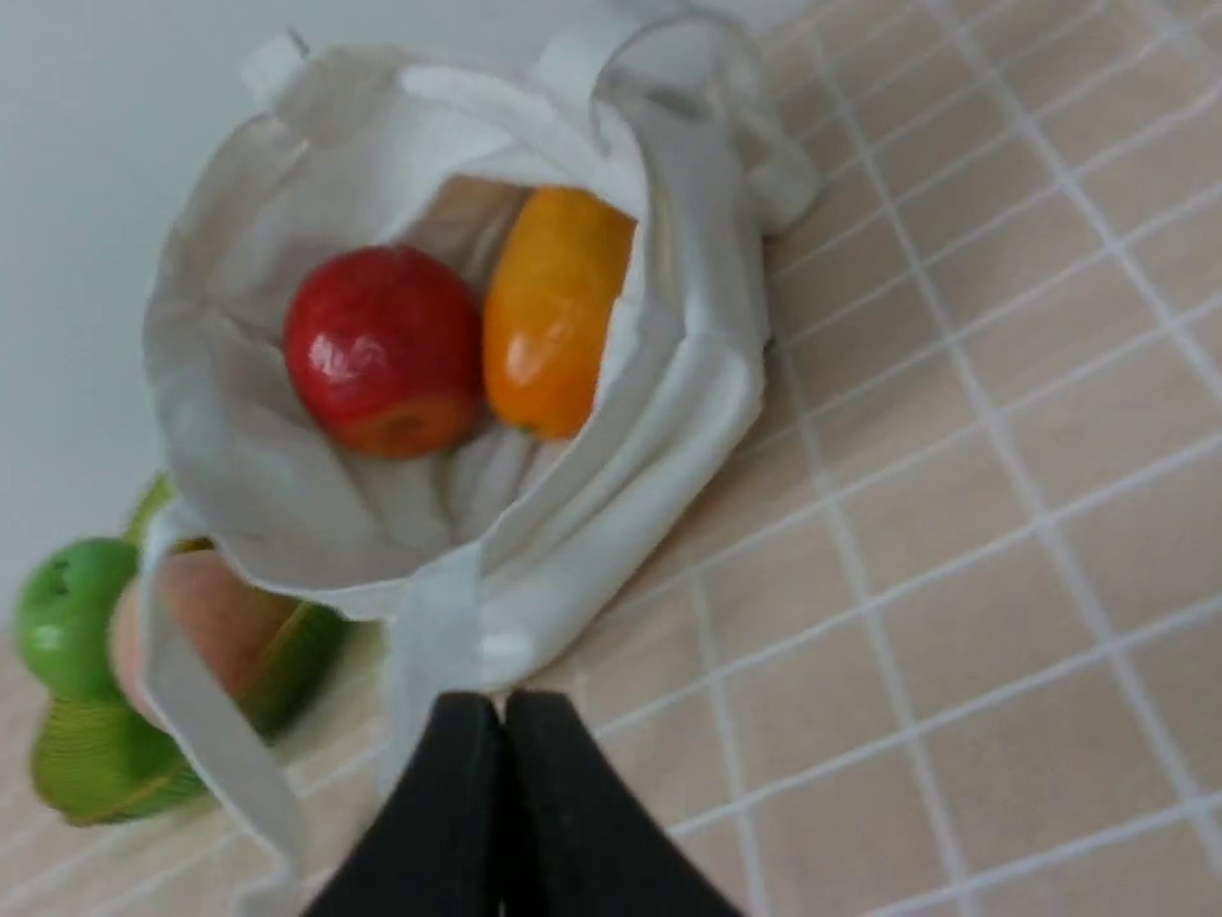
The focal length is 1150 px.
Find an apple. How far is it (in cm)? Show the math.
Location: (383, 326)
Edges: (382, 246), (382, 456)
Apparent span = 456 − 246 = 210 px
Actual span ≈ 8.0 cm
Distance = focal length × actual span ÷ apparent span = 1150 × 8.0 ÷ 210 = 43.8 cm
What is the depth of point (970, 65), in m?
0.419
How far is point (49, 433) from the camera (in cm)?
72.8
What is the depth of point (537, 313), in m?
0.410
